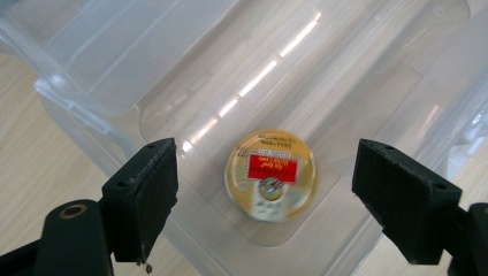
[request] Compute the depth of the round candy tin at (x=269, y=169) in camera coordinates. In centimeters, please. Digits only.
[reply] 18.9
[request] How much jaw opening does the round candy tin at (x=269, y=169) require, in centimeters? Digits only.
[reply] 6.7
